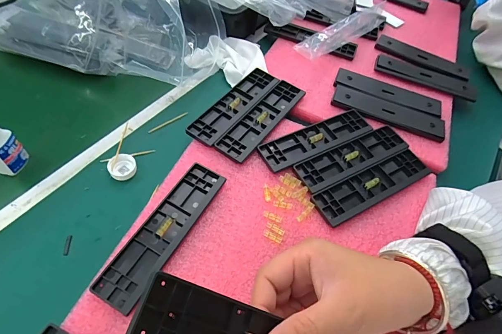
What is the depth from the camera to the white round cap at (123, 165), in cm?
36.8
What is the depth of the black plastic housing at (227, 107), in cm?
42.5
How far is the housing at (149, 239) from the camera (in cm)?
31.5
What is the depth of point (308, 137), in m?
0.399
